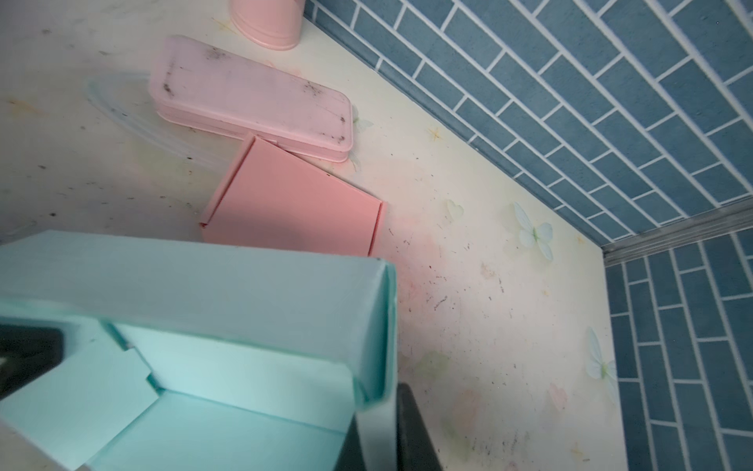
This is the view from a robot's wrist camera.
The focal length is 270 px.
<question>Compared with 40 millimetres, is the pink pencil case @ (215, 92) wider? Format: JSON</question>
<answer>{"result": true}</answer>
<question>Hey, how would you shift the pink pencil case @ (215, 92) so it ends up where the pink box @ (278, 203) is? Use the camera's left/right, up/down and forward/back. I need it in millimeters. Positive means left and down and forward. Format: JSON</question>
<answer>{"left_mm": -74, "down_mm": 111, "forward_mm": -22}</answer>
